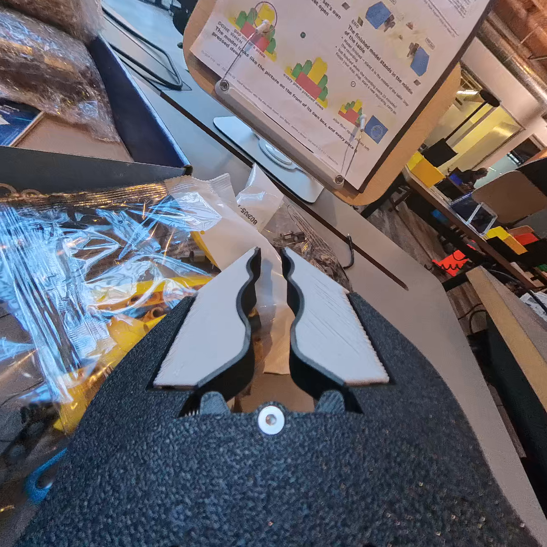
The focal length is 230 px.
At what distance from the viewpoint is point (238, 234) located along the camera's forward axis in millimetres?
161

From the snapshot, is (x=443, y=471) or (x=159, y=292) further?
(x=159, y=292)

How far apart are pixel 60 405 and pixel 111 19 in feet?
2.084

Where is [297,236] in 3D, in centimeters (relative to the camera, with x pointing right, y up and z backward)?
(2.6, 4.1, -25.3)

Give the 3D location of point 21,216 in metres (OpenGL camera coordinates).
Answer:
(-0.129, 0.029, -0.117)

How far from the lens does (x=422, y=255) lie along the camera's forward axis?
3.152m

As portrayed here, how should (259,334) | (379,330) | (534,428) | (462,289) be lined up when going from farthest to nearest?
(462,289), (534,428), (259,334), (379,330)

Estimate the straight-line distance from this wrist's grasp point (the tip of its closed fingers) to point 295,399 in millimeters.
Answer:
116

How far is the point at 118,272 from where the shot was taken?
0.407ft

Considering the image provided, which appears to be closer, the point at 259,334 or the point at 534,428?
the point at 259,334

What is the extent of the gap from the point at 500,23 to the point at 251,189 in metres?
7.438

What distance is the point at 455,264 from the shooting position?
2.920m

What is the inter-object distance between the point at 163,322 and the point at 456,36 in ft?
1.634

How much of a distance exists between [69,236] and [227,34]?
1.070ft

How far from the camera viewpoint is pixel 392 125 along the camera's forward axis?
331mm

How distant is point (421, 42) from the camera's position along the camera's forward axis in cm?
30.6

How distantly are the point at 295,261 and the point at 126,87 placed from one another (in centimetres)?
23.5

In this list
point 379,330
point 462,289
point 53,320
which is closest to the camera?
point 379,330

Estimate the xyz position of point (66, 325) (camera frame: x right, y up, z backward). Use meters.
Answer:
(-0.091, -0.023, -0.101)

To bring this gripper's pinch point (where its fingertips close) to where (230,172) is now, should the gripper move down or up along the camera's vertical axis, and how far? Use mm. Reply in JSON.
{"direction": "up", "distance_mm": 130}

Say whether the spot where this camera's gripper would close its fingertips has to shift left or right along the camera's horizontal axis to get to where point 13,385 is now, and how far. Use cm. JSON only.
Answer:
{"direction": "left", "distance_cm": 10.7}

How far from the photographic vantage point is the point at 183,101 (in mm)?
380

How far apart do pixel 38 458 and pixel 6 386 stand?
1.25 inches

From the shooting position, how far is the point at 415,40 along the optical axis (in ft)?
0.998

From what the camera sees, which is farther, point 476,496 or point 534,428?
point 534,428

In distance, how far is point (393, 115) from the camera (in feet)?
1.073

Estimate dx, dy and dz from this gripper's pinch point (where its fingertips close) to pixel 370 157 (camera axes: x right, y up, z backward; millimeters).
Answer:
(144, 157, -186)
